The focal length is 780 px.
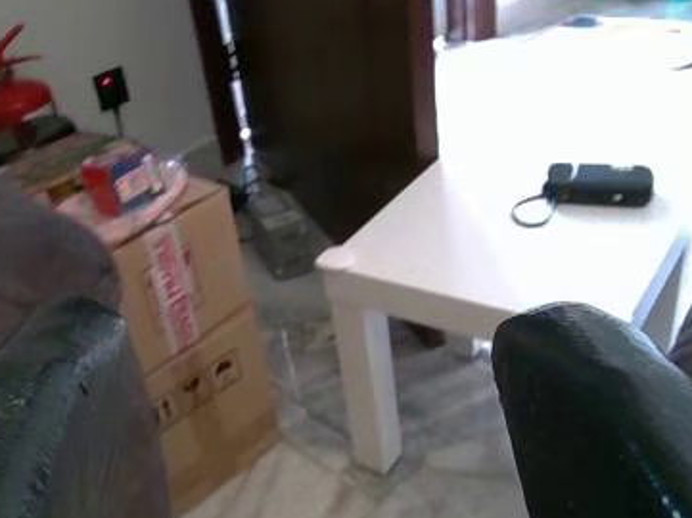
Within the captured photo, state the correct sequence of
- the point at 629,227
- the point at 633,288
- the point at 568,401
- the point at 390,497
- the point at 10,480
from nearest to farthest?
1. the point at 10,480
2. the point at 568,401
3. the point at 633,288
4. the point at 629,227
5. the point at 390,497

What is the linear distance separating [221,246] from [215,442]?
281 millimetres

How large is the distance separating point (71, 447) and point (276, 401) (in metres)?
1.190

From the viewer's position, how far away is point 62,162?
1.025 m

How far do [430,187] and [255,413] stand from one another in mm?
401

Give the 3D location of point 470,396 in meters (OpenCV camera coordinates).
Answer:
(0.186, 0.210, 1.202)

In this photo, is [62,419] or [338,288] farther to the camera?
[338,288]

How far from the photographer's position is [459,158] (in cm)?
111.4

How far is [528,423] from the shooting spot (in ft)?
0.317

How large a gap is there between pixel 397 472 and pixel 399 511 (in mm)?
67

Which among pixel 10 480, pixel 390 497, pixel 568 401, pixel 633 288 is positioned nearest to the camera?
pixel 10 480

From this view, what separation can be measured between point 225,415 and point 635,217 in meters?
0.578

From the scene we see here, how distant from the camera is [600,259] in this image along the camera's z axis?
2.882 feet

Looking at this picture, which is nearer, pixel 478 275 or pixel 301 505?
pixel 478 275

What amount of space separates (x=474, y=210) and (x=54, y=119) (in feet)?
2.463

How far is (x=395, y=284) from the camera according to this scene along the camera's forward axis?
2.890ft

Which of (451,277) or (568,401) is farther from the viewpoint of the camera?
(451,277)

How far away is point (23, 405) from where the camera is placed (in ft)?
0.220

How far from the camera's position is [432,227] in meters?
0.970

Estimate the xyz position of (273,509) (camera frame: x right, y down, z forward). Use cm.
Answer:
(-10.2, 34.7, 105.9)

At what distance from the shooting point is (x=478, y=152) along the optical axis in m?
1.125

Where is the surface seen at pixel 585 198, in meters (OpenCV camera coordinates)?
(0.284, -0.071, 0.973)

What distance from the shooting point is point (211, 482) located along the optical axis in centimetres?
107.9
